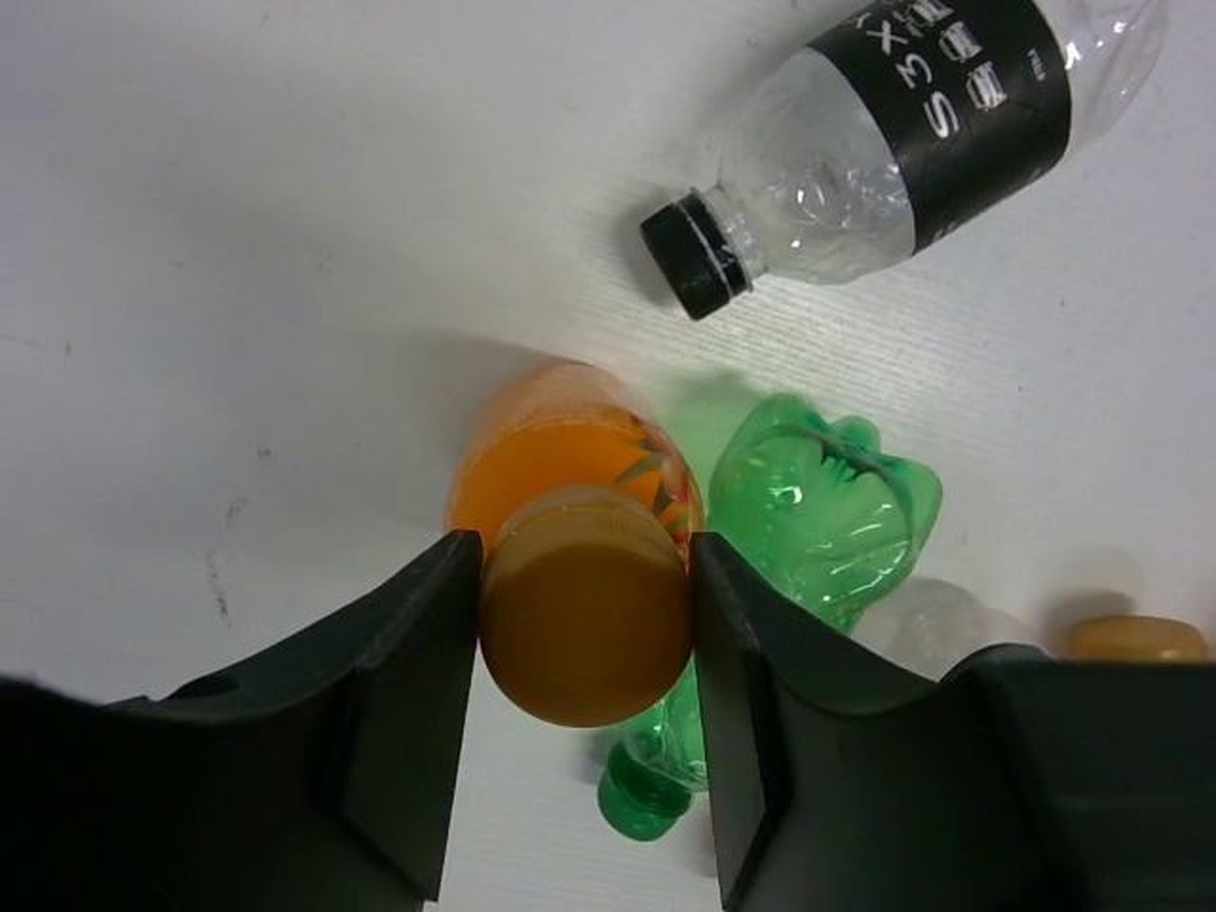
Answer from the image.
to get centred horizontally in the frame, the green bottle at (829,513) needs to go left.
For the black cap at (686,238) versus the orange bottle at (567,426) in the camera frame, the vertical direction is up.
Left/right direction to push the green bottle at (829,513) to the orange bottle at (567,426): left.
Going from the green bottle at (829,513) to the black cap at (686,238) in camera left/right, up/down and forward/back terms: 3.6 cm to the left, 7.1 cm up and 0.2 cm forward.
